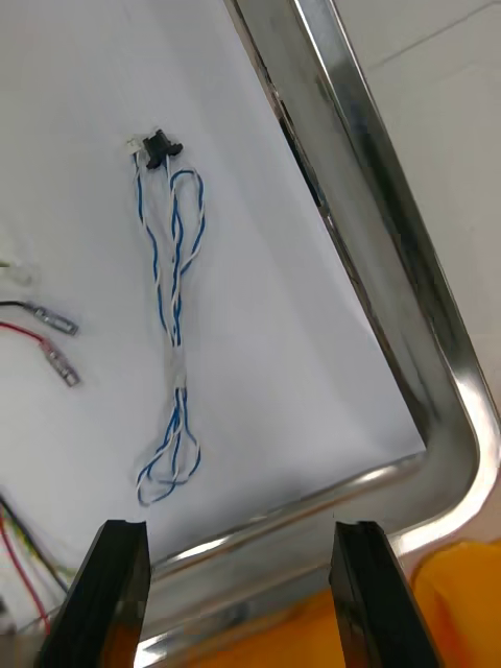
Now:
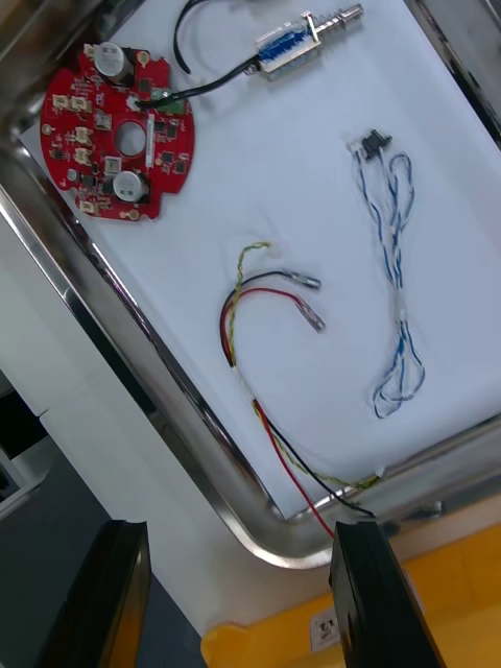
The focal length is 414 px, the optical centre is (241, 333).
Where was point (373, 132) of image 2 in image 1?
[158, 132]
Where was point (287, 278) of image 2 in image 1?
[31, 313]
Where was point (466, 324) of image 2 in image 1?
[255, 397]
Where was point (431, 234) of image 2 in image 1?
[222, 280]
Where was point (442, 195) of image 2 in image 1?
[238, 233]
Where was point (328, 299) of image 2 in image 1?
[88, 346]
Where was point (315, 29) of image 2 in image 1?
out of view
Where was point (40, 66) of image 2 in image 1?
out of view
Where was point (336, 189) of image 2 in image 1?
[105, 200]
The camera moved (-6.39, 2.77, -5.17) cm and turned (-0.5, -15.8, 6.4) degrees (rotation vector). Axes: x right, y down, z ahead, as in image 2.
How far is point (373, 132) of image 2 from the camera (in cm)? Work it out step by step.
Same point in image 1: (158, 132)
Lens distortion: small
Without the rotation = (158, 132) rotated by (0.5, 15.8, -6.4) degrees = (251, 136)
Parallax in x = 251 - 373 = -122 px
Pixels from centre = 251 - 241 = 10 px
Depth = (focal length · move right - pixels from centre · move ahead) / parallax = (414 · (-6.39) - 10 · (-5.17)) / (-122) = (-2645.46 - (-51.7)) / (-122) = -2593.76 / (-122) = 21.3 cm
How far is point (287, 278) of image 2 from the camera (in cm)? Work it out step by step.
Same point in image 1: (31, 313)
Lens distortion: small
Without the rotation = (31, 313) rotated by (0.5, 15.8, -6.4) degrees = (159, 327)
Parallax in x = 159 - 287 = -128 px
Pixels from centre = 159 - 241 = -82 px
Depth = (focal length · move right - pixels from centre · move ahead) / parallax = (414 · (-6.39) - (-82) · (-5.17)) / (-128) = (-2645.46 - 423.94) / (-128) = -3069.4 / (-128) = 24.0 cm
